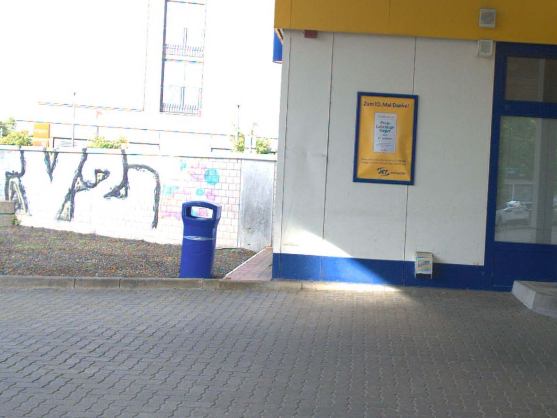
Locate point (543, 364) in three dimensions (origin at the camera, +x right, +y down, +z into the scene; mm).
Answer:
(2148, 1209, 6042)

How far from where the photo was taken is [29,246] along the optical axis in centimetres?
1322

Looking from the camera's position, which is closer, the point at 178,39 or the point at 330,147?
the point at 330,147

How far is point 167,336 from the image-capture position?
6986 mm

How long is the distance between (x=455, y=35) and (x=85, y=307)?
5.15 metres

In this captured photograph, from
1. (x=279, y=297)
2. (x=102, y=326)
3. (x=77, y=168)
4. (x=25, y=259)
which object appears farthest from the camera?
(x=77, y=168)

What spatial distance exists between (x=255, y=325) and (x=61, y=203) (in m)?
11.7

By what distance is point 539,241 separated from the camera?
29.8 ft

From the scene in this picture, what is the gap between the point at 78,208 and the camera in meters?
17.6

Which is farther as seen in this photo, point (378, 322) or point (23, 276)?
point (23, 276)

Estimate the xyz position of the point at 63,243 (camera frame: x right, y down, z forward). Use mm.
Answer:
(-4069, 619, 15001)

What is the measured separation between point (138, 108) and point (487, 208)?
3261 cm

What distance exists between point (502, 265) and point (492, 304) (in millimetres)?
931

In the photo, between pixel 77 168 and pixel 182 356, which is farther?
pixel 77 168

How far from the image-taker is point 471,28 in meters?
8.94

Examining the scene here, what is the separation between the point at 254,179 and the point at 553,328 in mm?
7832

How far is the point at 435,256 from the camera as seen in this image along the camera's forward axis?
9054mm

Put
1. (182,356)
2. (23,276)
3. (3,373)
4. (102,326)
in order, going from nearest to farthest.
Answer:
(3,373) < (182,356) < (102,326) < (23,276)

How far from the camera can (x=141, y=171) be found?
52.9 ft

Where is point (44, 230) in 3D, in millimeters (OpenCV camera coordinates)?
(-5316, 477, 18047)

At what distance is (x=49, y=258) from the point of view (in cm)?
1149

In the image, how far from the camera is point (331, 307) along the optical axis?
8.17m

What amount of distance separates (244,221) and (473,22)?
656cm
